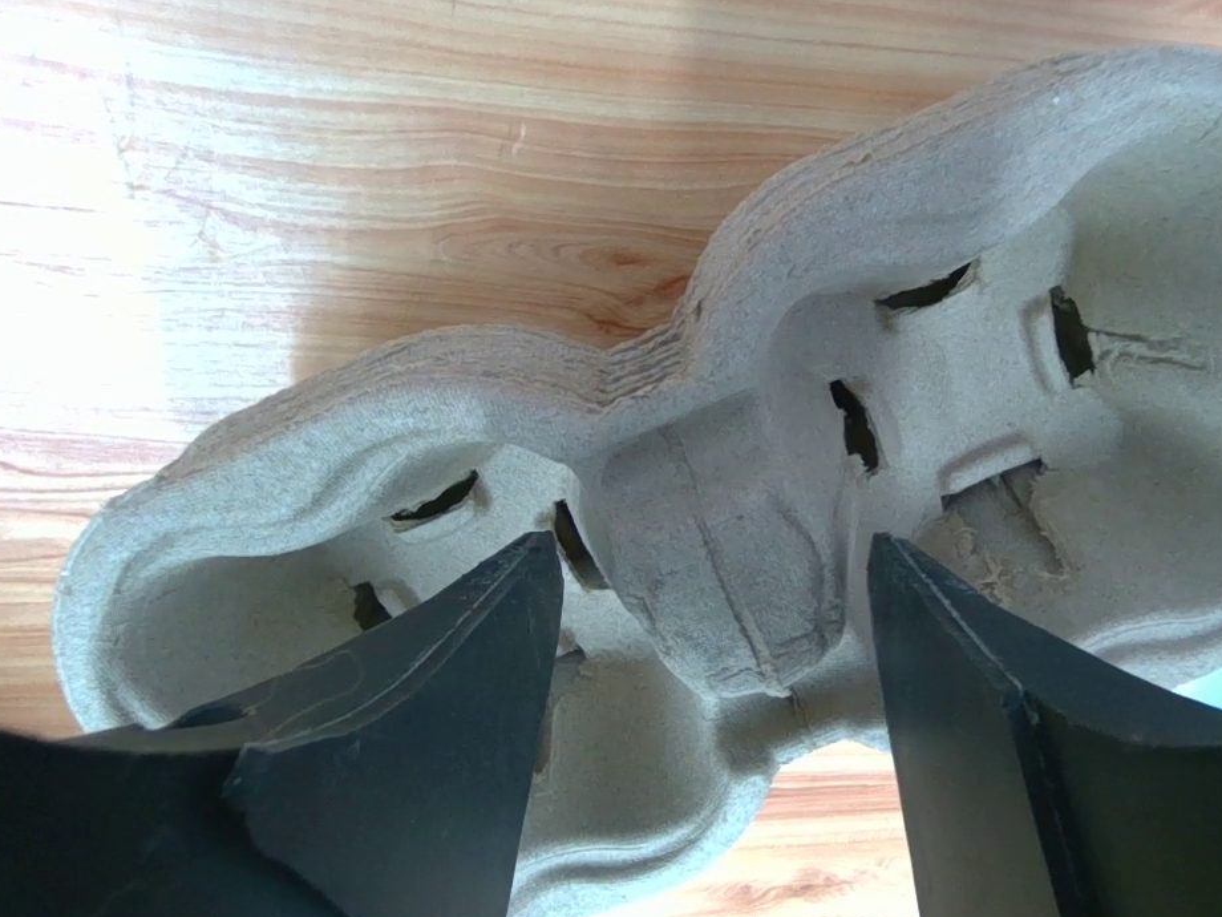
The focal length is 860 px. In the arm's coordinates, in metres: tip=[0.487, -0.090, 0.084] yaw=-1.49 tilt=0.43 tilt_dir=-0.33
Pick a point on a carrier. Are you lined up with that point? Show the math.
Carrier: at (1156, 277)
Spot straight below the gripper: (713, 551)
Error right in the picture: about 0.076 m
Error up in the picture: about 0.044 m
Picture right, in the arm's axes = (cos(yaw), sin(yaw)) = (cos(-1.49), sin(-1.49)) = (0.081, -0.997)
Picture up, in the arm's axes = (-sin(yaw), cos(yaw)) = (0.997, 0.081)
Move = error right * picture right + error up * picture up = 0.076 * (0.081, -0.997) + 0.044 * (0.997, 0.081) = (0.050, -0.072) m
New position = tip + move = (0.487, -0.090) + (0.050, -0.072) = (0.537, -0.162) m
Distance to move = sqrt(0.050^2 + (-0.072)^2) = 0.088 m
Lined up (within 0.02 m)? 0.088 >= 0.02, so no
